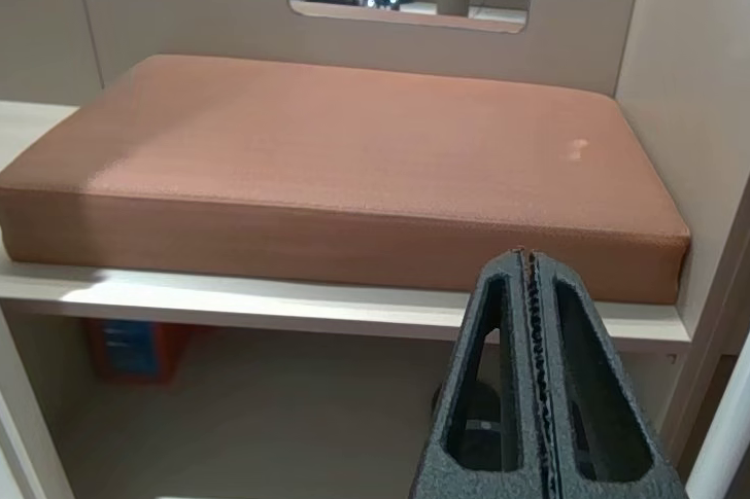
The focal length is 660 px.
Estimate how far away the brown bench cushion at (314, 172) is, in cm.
66.5
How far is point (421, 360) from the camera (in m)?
1.089
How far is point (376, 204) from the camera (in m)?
0.630
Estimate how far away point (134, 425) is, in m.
0.936
